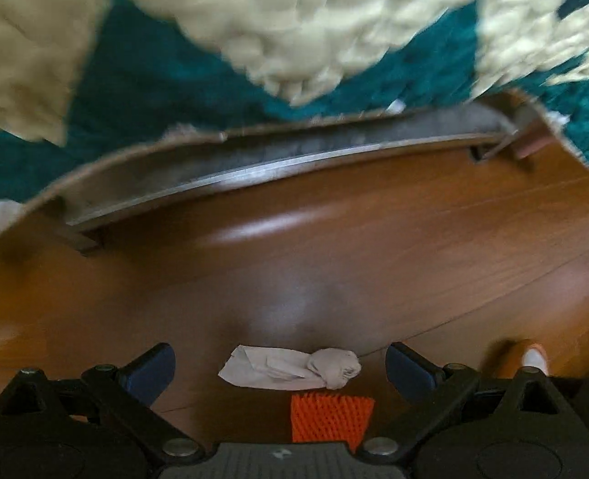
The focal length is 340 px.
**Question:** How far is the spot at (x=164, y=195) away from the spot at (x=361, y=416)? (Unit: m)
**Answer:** 0.328

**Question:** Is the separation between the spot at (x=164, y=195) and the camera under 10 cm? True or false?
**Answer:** false

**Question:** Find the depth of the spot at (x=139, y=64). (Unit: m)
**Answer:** 0.113

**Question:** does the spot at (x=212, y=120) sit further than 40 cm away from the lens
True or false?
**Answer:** false

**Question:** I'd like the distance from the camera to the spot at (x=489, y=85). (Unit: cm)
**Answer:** 20.4

